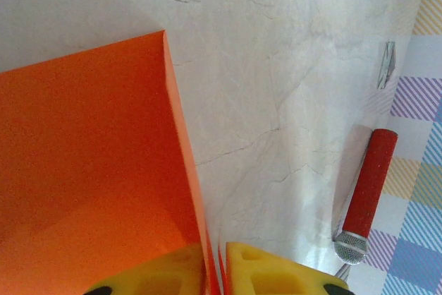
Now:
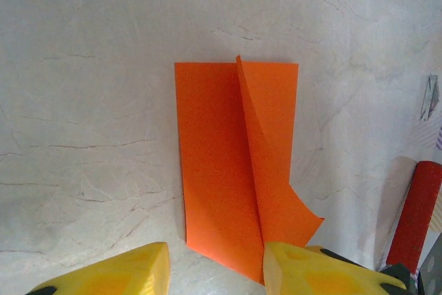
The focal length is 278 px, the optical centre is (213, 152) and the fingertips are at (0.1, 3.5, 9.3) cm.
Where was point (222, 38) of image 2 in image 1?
[143, 0]
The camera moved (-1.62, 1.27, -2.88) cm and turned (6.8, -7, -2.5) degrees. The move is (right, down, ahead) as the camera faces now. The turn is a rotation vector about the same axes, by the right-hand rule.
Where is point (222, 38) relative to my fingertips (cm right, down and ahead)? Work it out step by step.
Match in image 1: (143, 0)
Lens distortion: small
With the camera's turn undone = (143, 0) rotated by (-6.8, 7, 2.5) degrees = (186, 41)
Parallax in x = 186 - 222 = -36 px
Pixels from centre = 186 - 213 = -27 px
Depth = (focal length * move right - pixels from centre * move ahead) / parallax = (278 * (-1.62) - (-27) * (-2.88)) / (-36) = (-450.36 - 77.76) / (-36) = -528.12 / (-36) = 14.7 cm
Right of the camera = (x - centre x) * depth / focal length = (222 - 213) * 14.7 / 278 = 0.5 cm
Down from the camera = (y - centre y) * depth / focal length = (38 - 152) * 14.7 / 278 = -6.0 cm
Offset = (right, down, depth) - fingertips = (0.5, -6.0, 14.7) - (0.1, 3.5, 9.3) = (0.4, -9.5, 5.4) cm
Between the fingers? no
